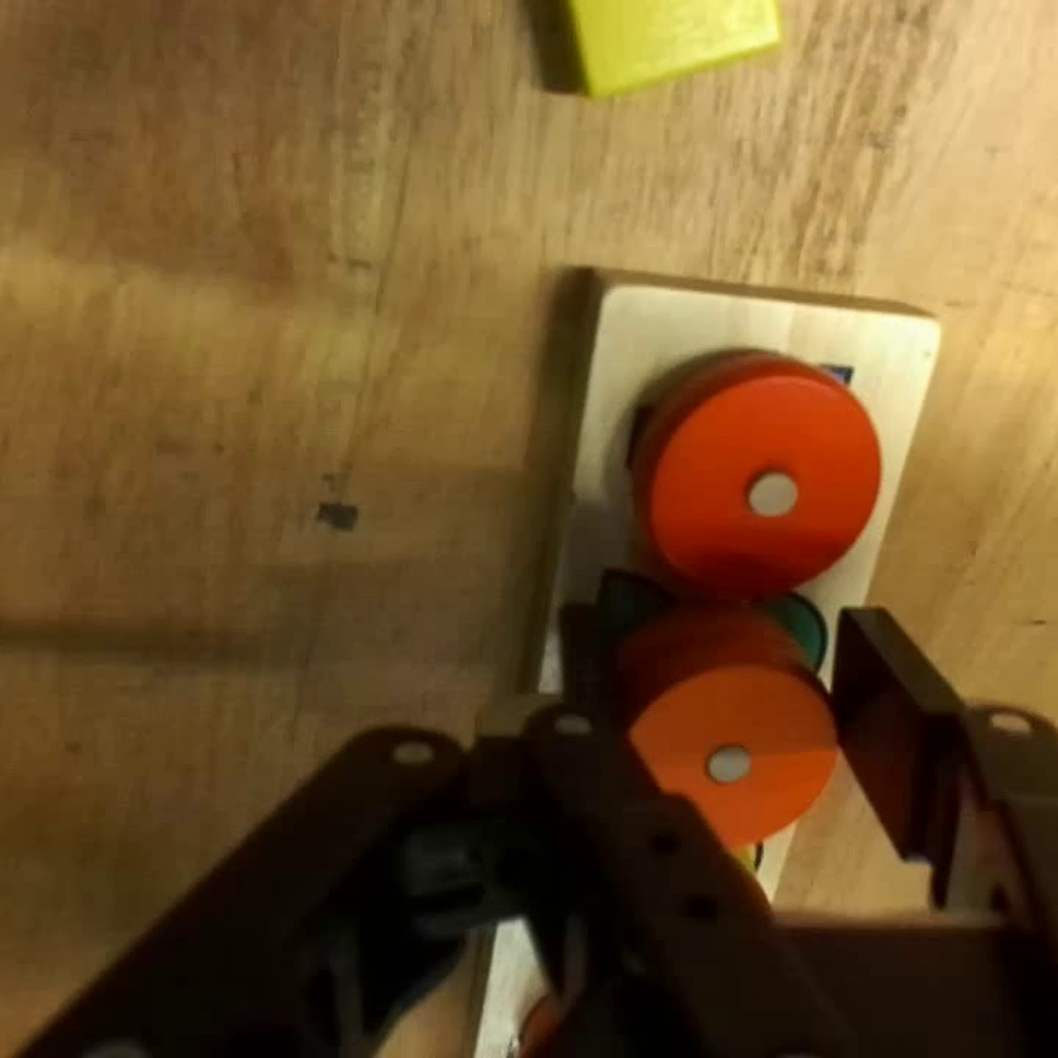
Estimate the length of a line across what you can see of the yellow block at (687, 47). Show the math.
True size ≈ 2.6 cm
Endpoints: (578, 47), (772, 47)
Size in the image = 772 - 578 = 194 px
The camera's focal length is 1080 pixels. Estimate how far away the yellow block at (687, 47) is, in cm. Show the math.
Distance = focal length * true size / size in the image = 1080 * 2.6 / 194 = 14.5 cm
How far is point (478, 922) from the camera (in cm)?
12.1
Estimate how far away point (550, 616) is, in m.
0.17
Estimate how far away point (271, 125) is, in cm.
14.8
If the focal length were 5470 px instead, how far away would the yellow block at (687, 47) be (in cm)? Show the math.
Distance = focal length * true size / size in the image = 5470 * 2.6 / 194 = 73.3 cm
